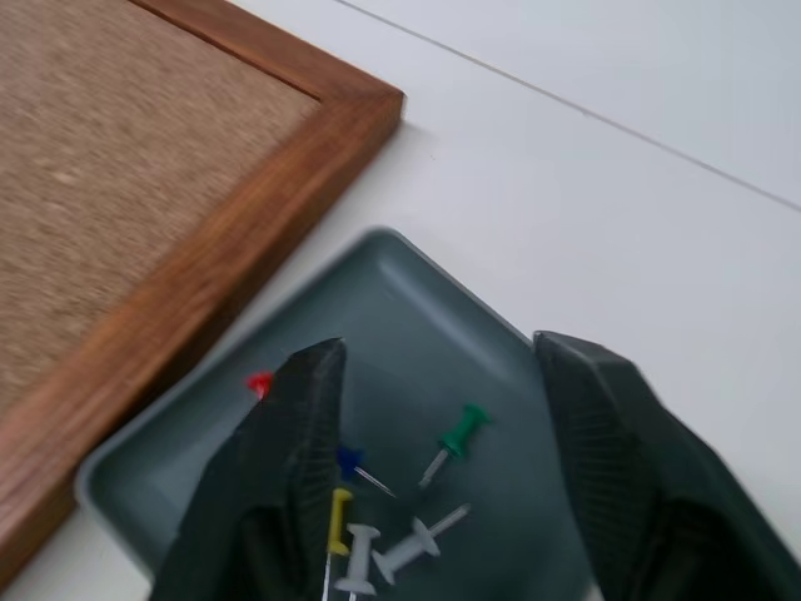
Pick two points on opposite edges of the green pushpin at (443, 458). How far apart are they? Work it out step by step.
Physical size ~ 2.3 cm
Opposite edges: (422, 488), (480, 408)
Size in the image = sqrt((480 - 422)**2 + (488 - 408)**2) = 99 px
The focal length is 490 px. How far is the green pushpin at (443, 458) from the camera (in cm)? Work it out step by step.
Depth = focal length * physical size / size in the image = 490 * 2.3 / 99 = 11.4 cm
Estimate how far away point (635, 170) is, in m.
0.170
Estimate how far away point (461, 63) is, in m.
0.182
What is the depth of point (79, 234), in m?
0.119
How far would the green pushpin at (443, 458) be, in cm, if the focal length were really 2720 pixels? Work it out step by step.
Depth = focal length * physical size / size in the image = 2720 * 2.3 / 99 = 63.2 cm
